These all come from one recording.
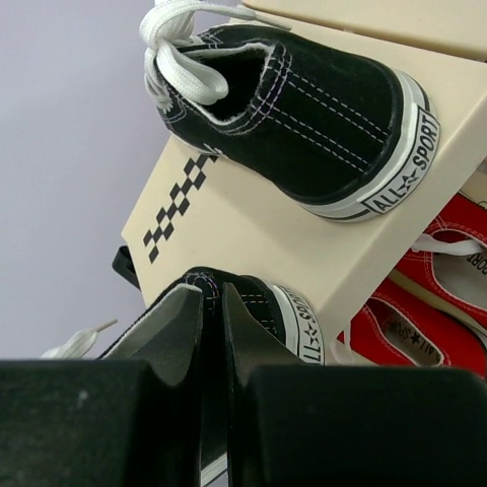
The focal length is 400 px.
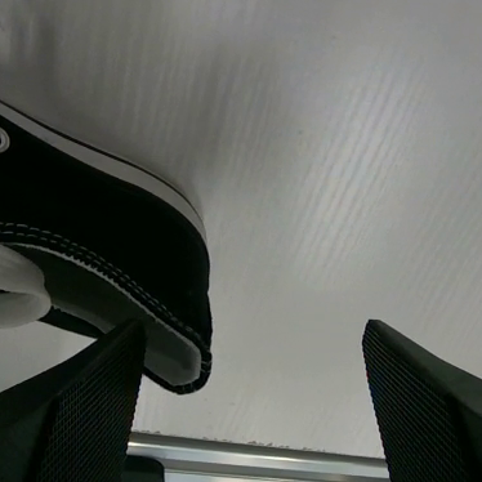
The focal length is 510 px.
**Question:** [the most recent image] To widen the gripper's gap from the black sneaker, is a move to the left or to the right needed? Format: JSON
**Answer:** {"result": "right"}

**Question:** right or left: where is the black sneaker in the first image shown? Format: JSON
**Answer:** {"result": "right"}

